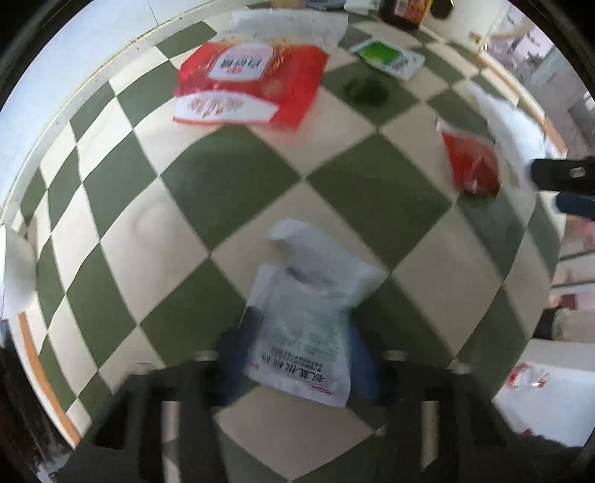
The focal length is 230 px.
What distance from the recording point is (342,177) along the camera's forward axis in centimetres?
16.2

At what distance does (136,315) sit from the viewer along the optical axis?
143mm

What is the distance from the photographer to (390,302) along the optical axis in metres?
0.14

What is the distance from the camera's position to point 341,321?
13.1cm

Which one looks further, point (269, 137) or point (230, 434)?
point (269, 137)

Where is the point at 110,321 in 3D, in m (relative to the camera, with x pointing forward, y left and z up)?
(0.141, 0.165, -0.061)

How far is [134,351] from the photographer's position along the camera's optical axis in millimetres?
137

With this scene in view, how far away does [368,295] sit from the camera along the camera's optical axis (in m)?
0.14

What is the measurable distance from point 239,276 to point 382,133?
16.8cm

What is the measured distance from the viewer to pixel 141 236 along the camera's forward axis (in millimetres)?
154

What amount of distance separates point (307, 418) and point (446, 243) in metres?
0.16

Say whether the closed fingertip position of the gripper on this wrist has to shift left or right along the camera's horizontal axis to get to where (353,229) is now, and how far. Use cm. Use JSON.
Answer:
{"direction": "right", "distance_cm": 3.8}

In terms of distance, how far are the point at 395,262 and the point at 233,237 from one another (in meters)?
0.11

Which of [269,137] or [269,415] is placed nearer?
[269,415]

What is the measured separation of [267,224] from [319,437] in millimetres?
159

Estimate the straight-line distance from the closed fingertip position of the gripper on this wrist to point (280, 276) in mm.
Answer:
26

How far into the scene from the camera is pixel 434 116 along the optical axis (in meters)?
0.18

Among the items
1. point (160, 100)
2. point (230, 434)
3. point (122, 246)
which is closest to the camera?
point (230, 434)

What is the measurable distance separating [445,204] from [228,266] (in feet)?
0.58

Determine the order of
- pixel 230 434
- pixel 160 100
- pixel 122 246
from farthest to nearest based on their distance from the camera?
pixel 160 100, pixel 122 246, pixel 230 434

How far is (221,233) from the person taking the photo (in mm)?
154

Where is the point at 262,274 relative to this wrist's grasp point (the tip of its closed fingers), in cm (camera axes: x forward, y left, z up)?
(1.4, 2.3, 2.0)

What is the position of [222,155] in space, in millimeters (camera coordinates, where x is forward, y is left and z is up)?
(167, 62, 79)

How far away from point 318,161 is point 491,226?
0.17 m

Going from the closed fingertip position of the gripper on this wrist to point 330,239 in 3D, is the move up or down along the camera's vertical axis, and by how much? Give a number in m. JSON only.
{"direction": "up", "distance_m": 0.043}

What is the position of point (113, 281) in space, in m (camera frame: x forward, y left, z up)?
(0.148, 0.161, -0.026)

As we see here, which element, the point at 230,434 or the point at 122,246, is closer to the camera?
the point at 230,434
